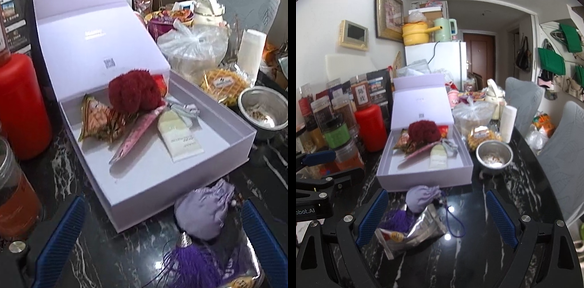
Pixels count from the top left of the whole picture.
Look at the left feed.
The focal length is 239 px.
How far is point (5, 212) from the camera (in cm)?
20.7
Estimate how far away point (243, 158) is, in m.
0.342
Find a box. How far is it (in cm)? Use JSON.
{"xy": [224, 129], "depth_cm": 37.6}
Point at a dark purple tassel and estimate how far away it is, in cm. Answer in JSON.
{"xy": [191, 274], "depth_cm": 21.9}
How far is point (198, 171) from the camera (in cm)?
28.3
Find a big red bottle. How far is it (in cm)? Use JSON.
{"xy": [15, 104], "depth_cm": 28.0}
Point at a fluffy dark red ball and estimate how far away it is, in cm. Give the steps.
Location: (137, 90)
Endpoints: (132, 70), (138, 113)
Size in pixels = √((138 − 132)² + (113 − 70)²) = 43 px
Physical size ≈ 6.5 cm
Depth = focal length × physical size ÷ size in pixels = 239 × 6.5 ÷ 43 = 36.1 cm
